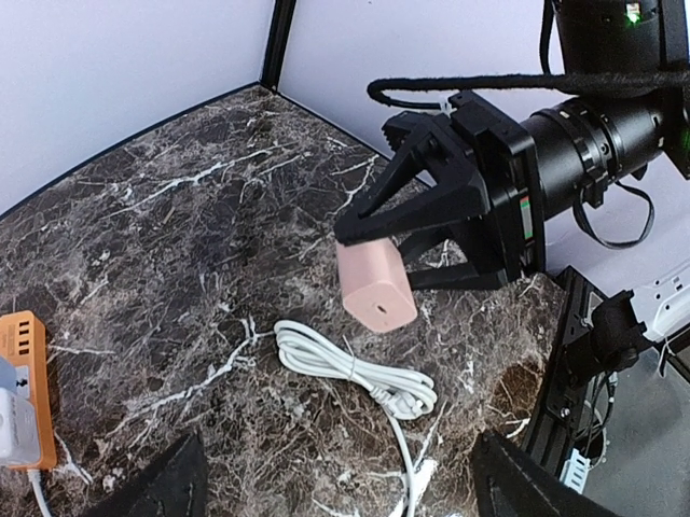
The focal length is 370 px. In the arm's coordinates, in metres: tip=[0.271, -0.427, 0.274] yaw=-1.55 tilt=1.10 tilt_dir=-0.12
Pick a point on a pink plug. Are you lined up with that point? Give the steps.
Pink plug: at (374, 285)
Where the gripper would land, going straight down: (268, 489)
Error right in the image ≈ 0.025 m
Error up in the image ≈ 0.082 m
Image right, in the arm's axes = (cos(yaw), sin(yaw)) = (cos(-1.55), sin(-1.55)) = (0.021, -1.000)
Image up, in the arm's axes = (-sin(yaw), cos(yaw)) = (1.000, 0.021)
Move = error right · image right + error up · image up = 0.025 · (0.021, -1.000) + 0.082 · (1.000, 0.021) = (0.083, -0.023) m
New position = tip + move = (0.271, -0.427) + (0.083, -0.023) = (0.354, -0.450) m
Length of the move = √(0.083² + (-0.023)²) = 0.086 m
Lined up (within 0.02 m)? 0.086 ≥ 0.02, so no
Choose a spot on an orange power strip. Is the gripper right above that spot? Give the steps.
Orange power strip: at (23, 331)
Where the gripper would land, going straight down: (268, 489)
Error right in the image ≈ -0.268 m
Error up in the image ≈ 0.101 m
Image right, in the arm's axes = (cos(yaw), sin(yaw)) = (cos(-1.55), sin(-1.55)) = (0.021, -1.000)
Image up, in the arm's axes = (-sin(yaw), cos(yaw)) = (1.000, 0.021)
Move = error right · image right + error up · image up = -0.268 · (0.021, -1.000) + 0.101 · (1.000, 0.021) = (0.095, 0.270) m
New position = tip + move = (0.271, -0.427) + (0.095, 0.270) = (0.366, -0.157) m
Length of the move = √(0.095² + 0.270²) = 0.286 m
Lined up (within 0.02 m)? 0.286 ≥ 0.02, so no
